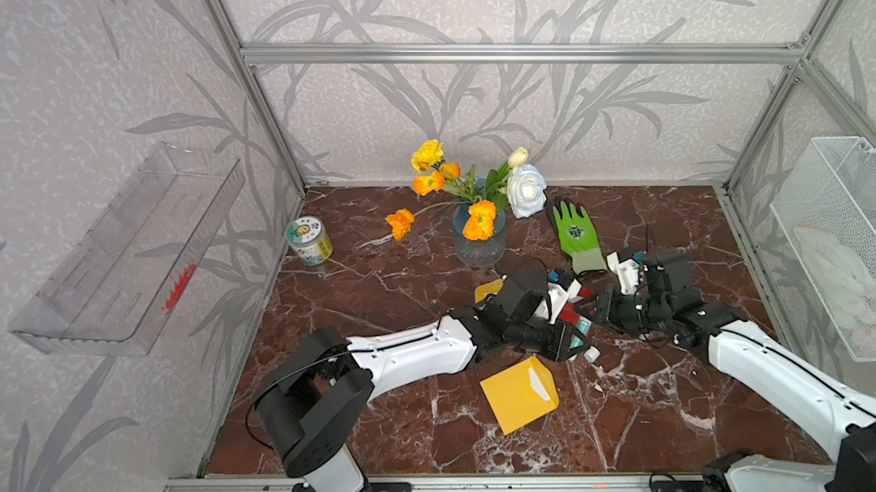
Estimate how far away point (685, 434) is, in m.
0.831
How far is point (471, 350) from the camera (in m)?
0.603
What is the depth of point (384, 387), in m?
0.509
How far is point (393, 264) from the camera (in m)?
1.074
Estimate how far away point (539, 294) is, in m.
0.665
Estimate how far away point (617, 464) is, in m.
0.796
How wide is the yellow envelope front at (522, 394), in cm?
13.2
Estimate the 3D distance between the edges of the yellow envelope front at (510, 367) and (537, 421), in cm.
11.0
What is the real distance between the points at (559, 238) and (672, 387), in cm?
40.5
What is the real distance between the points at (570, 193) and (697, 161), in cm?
35.8
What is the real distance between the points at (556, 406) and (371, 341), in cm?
48.1
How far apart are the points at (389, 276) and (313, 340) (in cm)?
57.0
